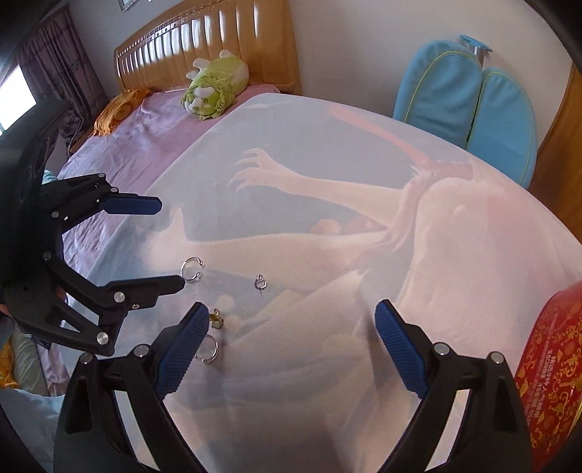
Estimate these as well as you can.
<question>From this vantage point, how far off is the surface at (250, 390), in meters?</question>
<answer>It's about 0.119 m away.</answer>
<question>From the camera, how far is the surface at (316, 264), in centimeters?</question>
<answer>About 15.6 cm.</answer>
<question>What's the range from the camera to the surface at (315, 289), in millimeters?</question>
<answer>I'd say 148 mm.</answer>
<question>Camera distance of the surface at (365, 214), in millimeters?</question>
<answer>I'd say 170 mm.</answer>
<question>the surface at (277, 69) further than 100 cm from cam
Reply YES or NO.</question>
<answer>NO</answer>
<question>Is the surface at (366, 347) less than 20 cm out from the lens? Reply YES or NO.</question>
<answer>YES</answer>
